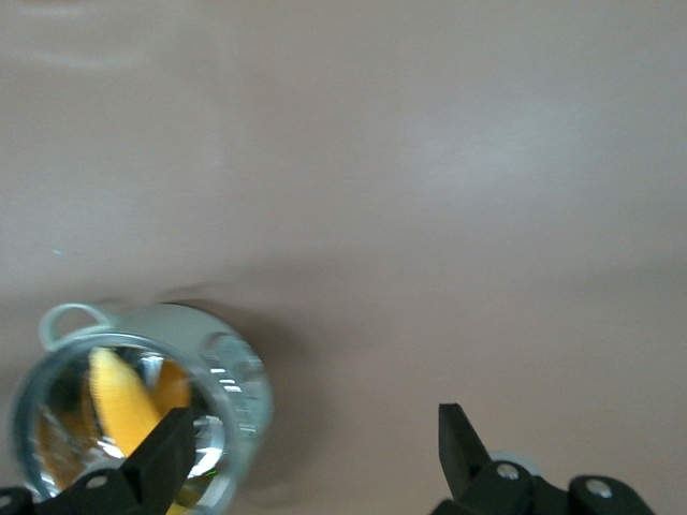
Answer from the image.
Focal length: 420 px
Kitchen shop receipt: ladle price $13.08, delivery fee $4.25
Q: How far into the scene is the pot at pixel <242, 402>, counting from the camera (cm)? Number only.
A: 43.1
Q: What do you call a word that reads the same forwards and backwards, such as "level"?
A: A palindrome
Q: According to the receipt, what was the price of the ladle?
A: The ladle's price was $13.08.
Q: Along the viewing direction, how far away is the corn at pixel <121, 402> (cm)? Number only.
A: 41.6
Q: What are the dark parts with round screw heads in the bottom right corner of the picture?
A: They are part of a black gripper finger.
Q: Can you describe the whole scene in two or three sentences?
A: A pale, pot-like container with a loop handle and a shiny interior sits on a plain beige surface, with a yellow, corn-like item inside it. Two black gripper fingers reach in from the bottom edge of the picture. The rest of the surface is mostly empty, with soft reflections of light.
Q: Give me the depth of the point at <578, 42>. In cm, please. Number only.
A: 47.0
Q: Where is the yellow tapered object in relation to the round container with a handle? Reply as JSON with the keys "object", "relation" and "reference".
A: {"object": "yellow tapered object", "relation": "in", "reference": "round container with a handle"}
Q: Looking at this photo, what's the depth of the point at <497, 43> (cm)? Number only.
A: 47.6
